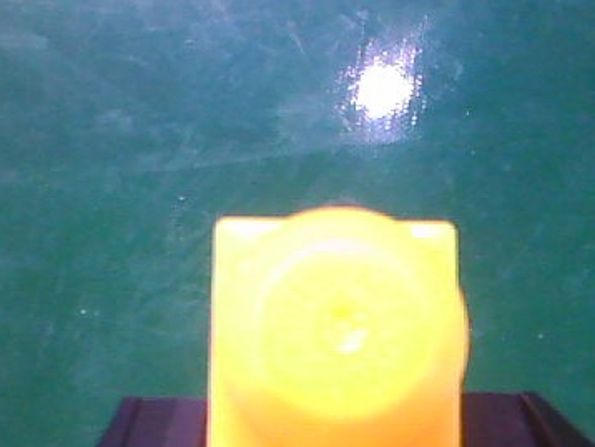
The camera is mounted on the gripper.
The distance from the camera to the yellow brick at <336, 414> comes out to 83 millimetres.
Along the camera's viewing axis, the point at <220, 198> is 246 millimetres out.
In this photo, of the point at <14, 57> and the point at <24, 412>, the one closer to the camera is the point at <24, 412>.
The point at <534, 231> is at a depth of 246 millimetres.
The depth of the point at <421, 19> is 261 millimetres.
